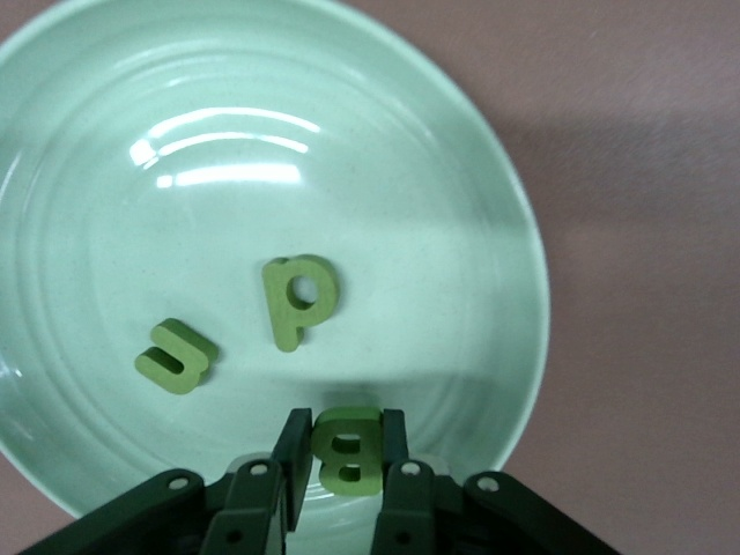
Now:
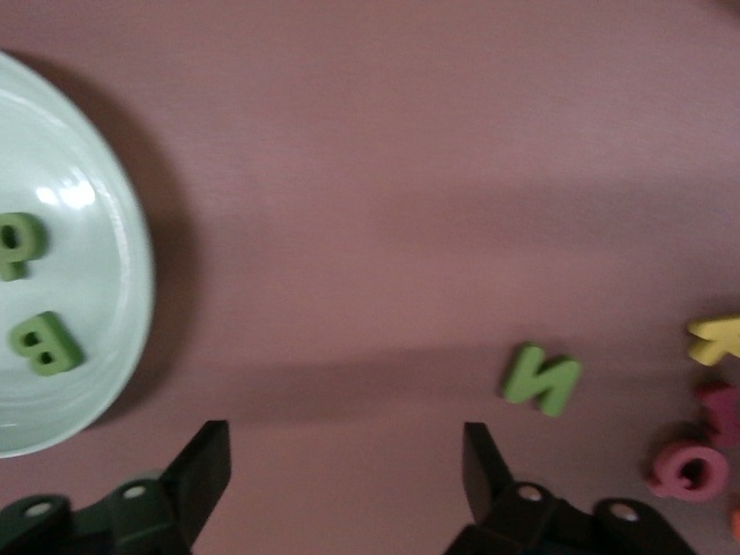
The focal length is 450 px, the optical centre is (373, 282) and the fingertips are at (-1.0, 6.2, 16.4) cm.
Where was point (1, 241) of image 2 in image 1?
[289, 298]
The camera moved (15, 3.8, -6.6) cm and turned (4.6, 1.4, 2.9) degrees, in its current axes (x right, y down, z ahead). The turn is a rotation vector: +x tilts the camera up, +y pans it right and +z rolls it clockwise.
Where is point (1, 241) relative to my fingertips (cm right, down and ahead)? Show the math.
In image 1: (289, 298)
Lens distortion: small
Corrected for the turn = (289, 298) rotated by (-4.6, -1.4, -2.9) degrees = (279, 339)
Shift in x = 279 - 1 = 278 px
Pixels from centre = 279 - 373 = -94 px
Depth = (focal length × move right - pixels from centre × move ahead) / shift = (450 × 15 - (-94) × (-6.6)) / 278 = (6750 - 620.4) / 278 = 6129.6 / 278 = 22.0 cm
Right of the camera ≈ -18.4 cm
Down from the camera ≈ -2.1 cm
Offset = (right, down, depth) - fingertips = (-18.4, -2.1, 22.0) - (-1.0, 6.2, 16.4) = (-17.4, -8.3, 5.6) cm
Would the fingertips close on that exact spot? no
